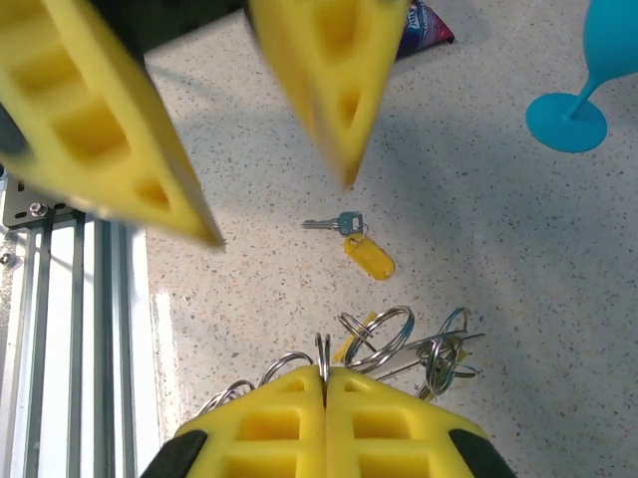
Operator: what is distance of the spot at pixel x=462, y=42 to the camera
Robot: Approximately 43.8 centimetres.
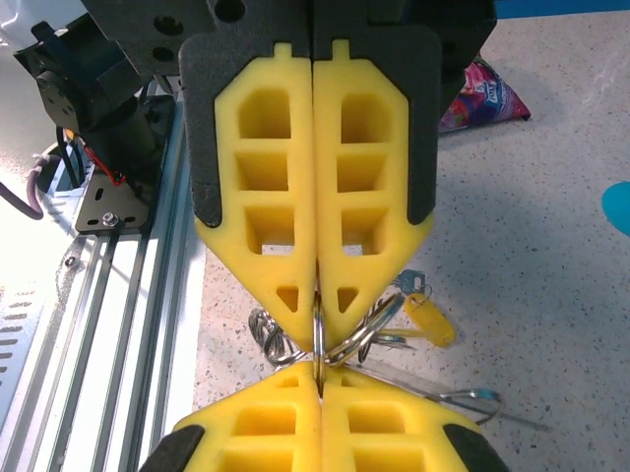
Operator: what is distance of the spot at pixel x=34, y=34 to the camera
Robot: Approximately 27.3 centimetres.
